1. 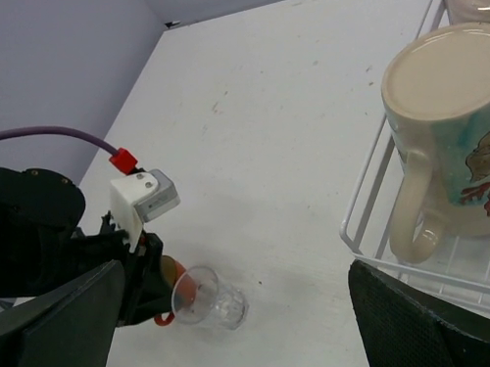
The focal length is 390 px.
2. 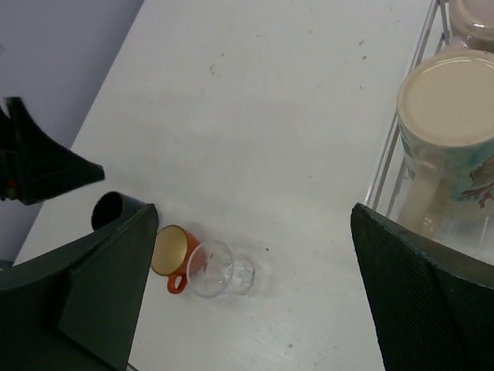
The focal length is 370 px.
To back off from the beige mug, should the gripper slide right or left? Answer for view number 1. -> Left
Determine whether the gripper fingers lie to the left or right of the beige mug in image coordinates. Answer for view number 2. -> Left
